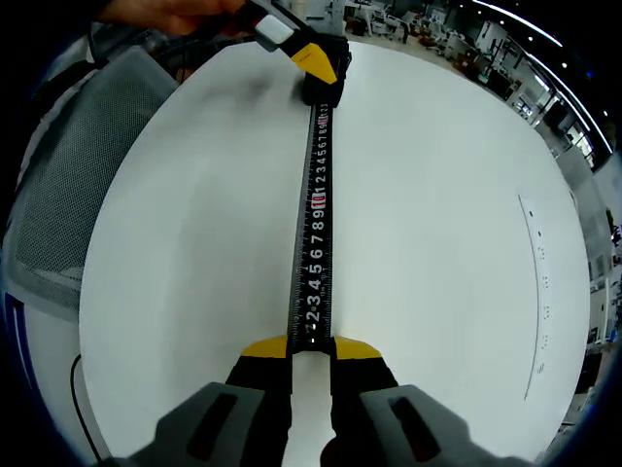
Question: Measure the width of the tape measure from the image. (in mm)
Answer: 24 millimetres

